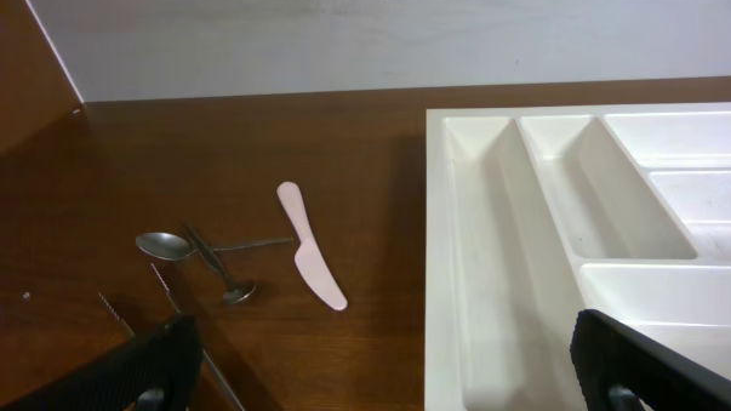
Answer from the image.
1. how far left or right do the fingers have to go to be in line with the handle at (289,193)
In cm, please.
Roughly 10cm left for the handle at (289,193).
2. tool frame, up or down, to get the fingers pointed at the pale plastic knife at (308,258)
In the end effector's frame, the vertical direction toward the pale plastic knife at (308,258) is down.
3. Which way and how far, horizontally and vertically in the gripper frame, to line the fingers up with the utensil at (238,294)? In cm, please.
To center the utensil at (238,294) on the tool axis, the gripper moves 12cm left and 13cm down.
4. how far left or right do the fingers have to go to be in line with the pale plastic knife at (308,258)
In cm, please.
Roughly 7cm left for the pale plastic knife at (308,258).
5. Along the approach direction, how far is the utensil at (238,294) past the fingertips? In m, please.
Around 0.17m to go.
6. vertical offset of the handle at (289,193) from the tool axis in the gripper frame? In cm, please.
The up/down offset of the handle at (289,193) from the tool axis, in gripper coordinates, is 10cm down.
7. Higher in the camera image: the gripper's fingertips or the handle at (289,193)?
In the camera image, the handle at (289,193) appears higher than the gripper's fingertips.
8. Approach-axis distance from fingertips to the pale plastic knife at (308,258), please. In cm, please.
Estimated 20cm.
